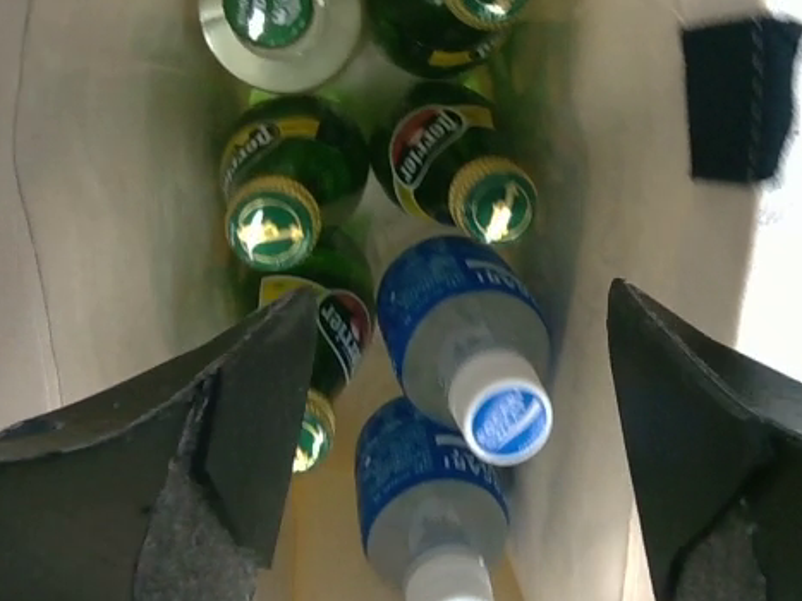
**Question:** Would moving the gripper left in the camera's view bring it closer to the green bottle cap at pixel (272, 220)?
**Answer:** yes

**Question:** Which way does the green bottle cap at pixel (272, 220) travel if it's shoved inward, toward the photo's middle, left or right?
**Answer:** right

